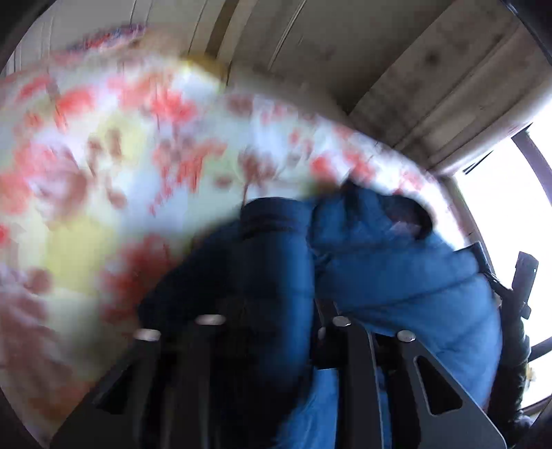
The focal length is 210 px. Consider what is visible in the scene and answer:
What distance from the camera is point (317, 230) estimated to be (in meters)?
0.19

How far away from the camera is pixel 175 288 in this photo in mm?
119

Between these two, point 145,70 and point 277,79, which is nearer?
point 145,70

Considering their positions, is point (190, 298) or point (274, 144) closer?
point (190, 298)

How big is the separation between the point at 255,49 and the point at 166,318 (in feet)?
3.24

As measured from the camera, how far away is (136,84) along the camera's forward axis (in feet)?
0.52

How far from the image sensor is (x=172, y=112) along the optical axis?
193 mm

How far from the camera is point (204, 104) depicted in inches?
9.03

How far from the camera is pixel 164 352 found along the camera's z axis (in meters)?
0.06

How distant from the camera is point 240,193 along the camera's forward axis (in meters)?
0.19

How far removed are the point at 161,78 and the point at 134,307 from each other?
25.7 centimetres

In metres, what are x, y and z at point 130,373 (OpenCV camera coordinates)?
(-0.050, 0.049, 0.047)

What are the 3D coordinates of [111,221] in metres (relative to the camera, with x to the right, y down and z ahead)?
(-0.117, -0.005, 0.117)

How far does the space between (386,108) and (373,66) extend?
0.33 m

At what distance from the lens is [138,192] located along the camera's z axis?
0.462ft

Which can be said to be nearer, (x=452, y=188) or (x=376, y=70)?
(x=452, y=188)

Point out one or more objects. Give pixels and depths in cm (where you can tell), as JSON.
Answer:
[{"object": "bright window", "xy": [500, 190]}, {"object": "floral bedsheet", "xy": [103, 155], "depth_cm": 12.0}, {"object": "blue puffer jacket", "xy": [396, 276]}]

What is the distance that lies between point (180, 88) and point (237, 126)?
0.330 feet
